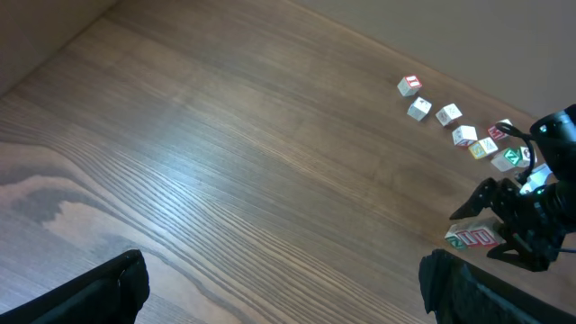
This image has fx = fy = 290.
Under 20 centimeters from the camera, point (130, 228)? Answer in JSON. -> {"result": false}
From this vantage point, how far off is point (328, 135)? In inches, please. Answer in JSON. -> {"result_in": 21.9}
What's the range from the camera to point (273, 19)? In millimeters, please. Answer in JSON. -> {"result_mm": 663}
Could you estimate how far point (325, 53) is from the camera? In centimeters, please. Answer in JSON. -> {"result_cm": 64.1}
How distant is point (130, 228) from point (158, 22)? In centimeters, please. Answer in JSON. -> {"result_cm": 43.3}
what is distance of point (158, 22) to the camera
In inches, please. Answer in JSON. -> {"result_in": 24.2}
